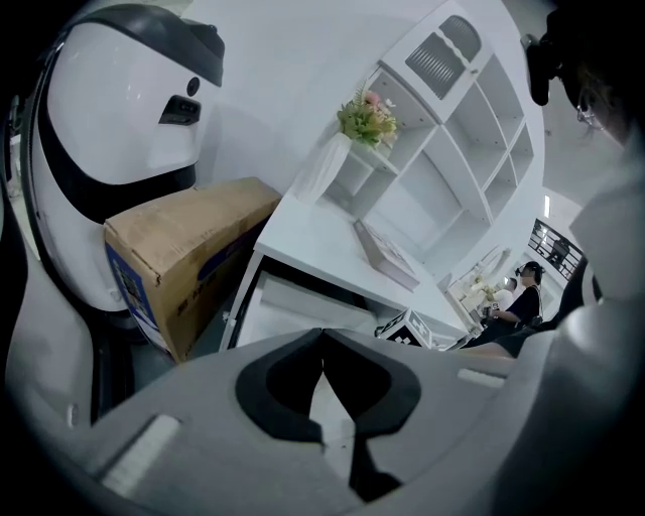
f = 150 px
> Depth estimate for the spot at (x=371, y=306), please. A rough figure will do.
47 centimeters
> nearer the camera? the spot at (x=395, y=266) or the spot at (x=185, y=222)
The spot at (x=185, y=222)
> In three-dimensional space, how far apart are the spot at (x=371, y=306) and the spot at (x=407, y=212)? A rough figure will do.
68 centimeters
